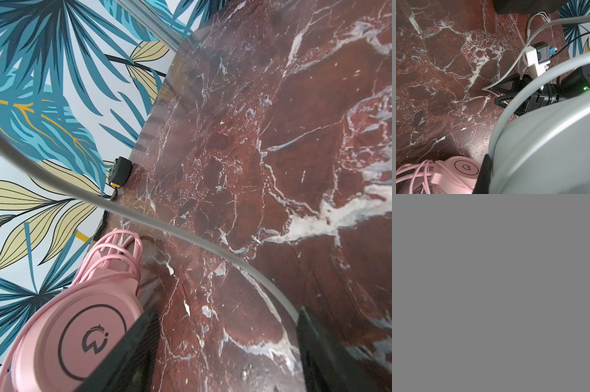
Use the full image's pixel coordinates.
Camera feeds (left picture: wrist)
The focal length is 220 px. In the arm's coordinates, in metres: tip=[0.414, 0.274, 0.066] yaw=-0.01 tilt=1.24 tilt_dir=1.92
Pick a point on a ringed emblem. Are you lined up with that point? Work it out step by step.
Ringed emblem: pixel (93, 339)
Spot straight below the gripper: (287, 327)
Offset right in the picture ~ -0.162 m
Offset up in the picture ~ 0.000 m
Picture right, in the arm's axes = (cos(yaw), sin(yaw)) = (cos(-0.01), sin(-0.01)) = (1.000, -0.010)
Picture up, in the arm's axes = (-sin(yaw), cos(yaw)) = (0.010, 1.000)
Move = offset right * picture right + offset up * picture up = -0.162 * (1.000, -0.010) + 0.000 * (0.010, 1.000) = (-0.162, 0.002) m
Target = tip + move = (0.414, 0.274) + (-0.162, 0.002) = (0.252, 0.276) m
Length of the move = sqrt((-0.162)**2 + 0.002**2) = 0.162 m
Lined up (within 0.02 m)? 0.162 >= 0.02, so no
